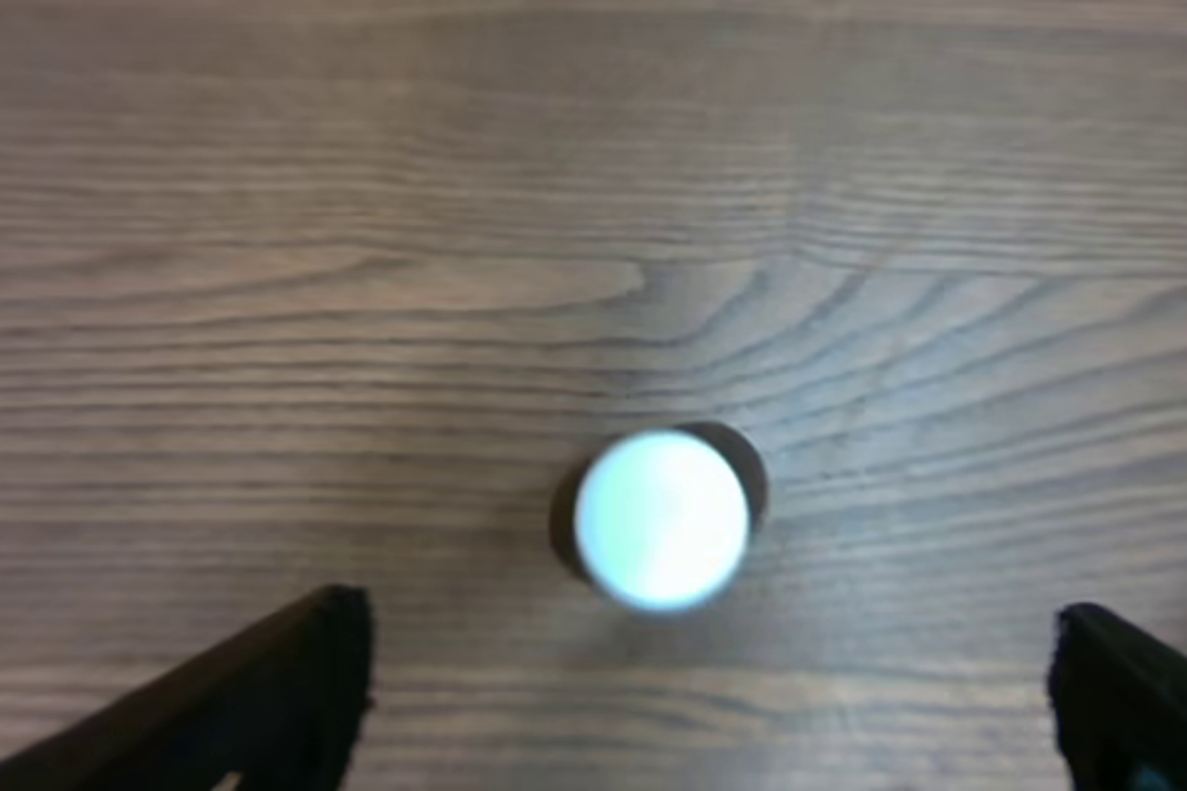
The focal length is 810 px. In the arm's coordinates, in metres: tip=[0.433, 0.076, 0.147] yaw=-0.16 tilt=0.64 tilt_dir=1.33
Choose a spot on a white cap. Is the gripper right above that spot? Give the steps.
White cap: pixel (665, 507)
Spot straight below the gripper: (688, 587)
Gap right in the picture ≈ -0.004 m
Gap up in the picture ≈ 0.014 m
Picture right, in the arm's axes = (cos(yaw), sin(yaw)) = (cos(-0.16), sin(-0.16)) = (0.987, -0.159)
Picture up, in the arm's axes = (-sin(yaw), cos(yaw)) = (0.159, 0.987)
Move = gap right × picture right + gap up × picture up = -0.004 × (0.987, -0.159) + 0.014 × (0.159, 0.987) = (-0.002, 0.014) m
Goal = tip + move = (0.433, 0.076) + (-0.002, 0.014) = (0.431, 0.090) m
Length of the move = √((-0.002)² + 0.014²) = 0.014 m
Lined up (within 0.02 m)? 0.014 < 0.02, so yes
